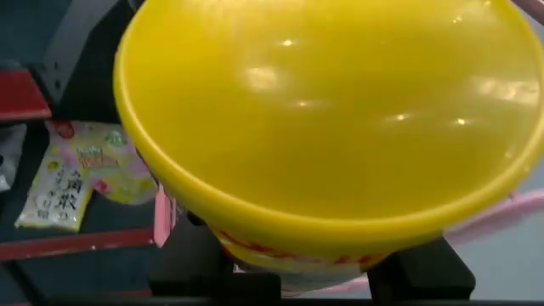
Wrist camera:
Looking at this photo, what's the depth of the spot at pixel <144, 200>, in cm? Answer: I'd estimate 60.6cm.
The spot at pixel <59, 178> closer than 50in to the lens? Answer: yes
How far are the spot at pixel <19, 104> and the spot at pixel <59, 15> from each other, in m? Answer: Straight line: 0.095m.
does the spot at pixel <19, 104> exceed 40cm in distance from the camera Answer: no
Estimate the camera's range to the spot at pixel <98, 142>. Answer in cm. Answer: Estimated at 49.9cm.
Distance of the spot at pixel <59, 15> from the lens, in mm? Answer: Roughly 274mm from the viewpoint.
